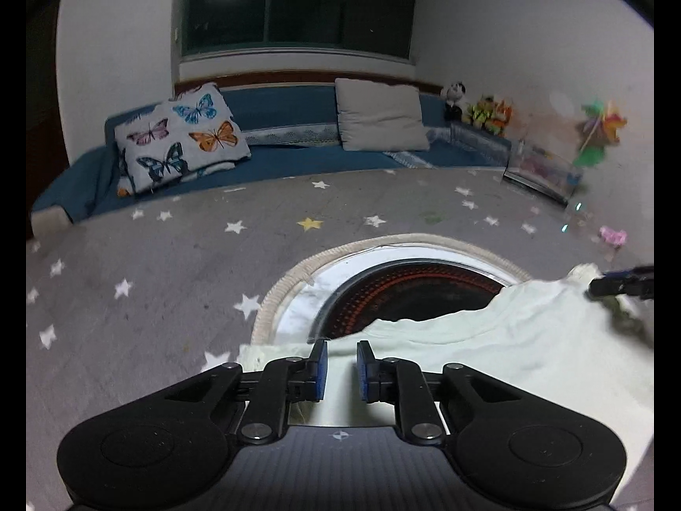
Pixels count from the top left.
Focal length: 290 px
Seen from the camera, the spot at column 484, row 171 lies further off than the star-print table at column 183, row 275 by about 30.7 centimeters.
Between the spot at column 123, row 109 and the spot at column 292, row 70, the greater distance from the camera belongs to the spot at column 292, row 70.
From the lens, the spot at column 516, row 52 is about 126.9 centimeters away.
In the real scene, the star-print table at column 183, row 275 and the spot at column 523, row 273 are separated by 35.3 centimeters, point to point.
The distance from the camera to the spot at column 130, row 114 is 106.5 centimeters.
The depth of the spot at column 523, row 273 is 28.5 centimeters.
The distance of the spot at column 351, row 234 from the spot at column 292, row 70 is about 203.2 centimeters.
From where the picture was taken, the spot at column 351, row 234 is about 30.9 centimeters away.
